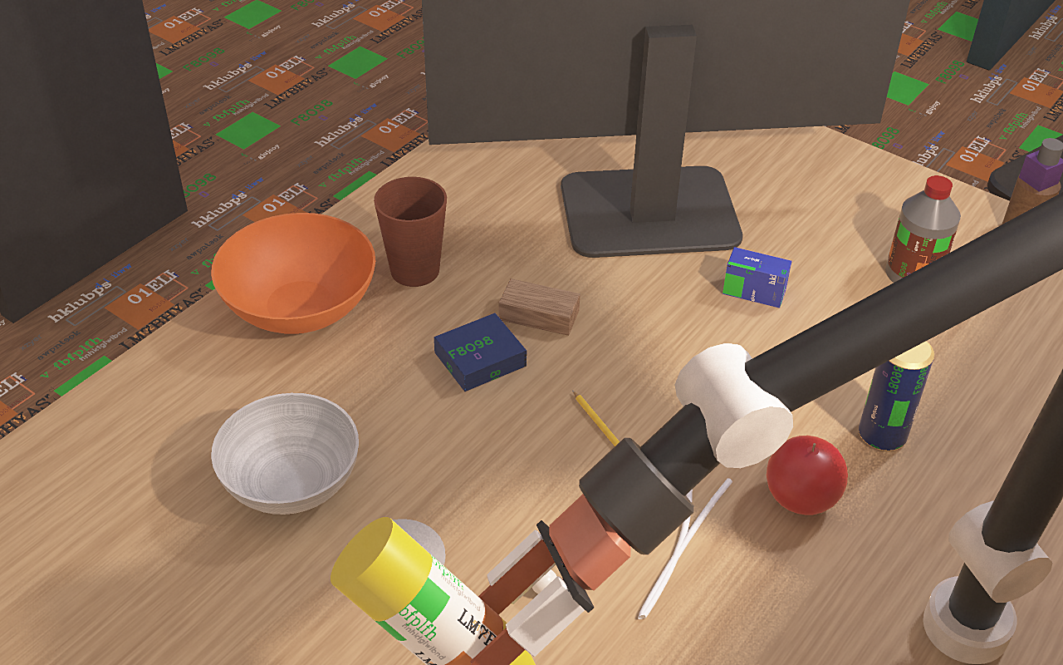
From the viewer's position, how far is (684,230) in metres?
1.65

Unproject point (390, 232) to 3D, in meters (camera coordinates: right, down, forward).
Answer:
(-0.165, -0.117, 1.512)

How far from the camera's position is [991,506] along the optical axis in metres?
1.12

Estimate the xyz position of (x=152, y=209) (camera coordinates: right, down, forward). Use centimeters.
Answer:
(-80.7, -26.1, 274.3)

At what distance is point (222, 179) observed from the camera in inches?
115.10

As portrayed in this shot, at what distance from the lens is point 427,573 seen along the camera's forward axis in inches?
35.12

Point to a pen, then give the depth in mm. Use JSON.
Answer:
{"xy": [596, 419], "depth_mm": 1414}

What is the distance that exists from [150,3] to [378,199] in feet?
7.37

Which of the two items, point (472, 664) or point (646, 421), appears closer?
point (472, 664)

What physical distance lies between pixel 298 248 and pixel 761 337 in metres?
0.57

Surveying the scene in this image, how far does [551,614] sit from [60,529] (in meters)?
0.64

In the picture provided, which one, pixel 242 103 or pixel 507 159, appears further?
pixel 242 103

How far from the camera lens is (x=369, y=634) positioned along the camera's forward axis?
48.07 inches

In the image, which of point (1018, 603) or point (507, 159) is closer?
point (1018, 603)

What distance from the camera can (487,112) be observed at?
1.55m

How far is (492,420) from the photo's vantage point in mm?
1420

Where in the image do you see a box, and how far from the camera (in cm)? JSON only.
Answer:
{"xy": [480, 352], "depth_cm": 145.8}

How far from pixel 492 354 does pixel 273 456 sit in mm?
268

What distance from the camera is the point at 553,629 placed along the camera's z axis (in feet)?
2.94
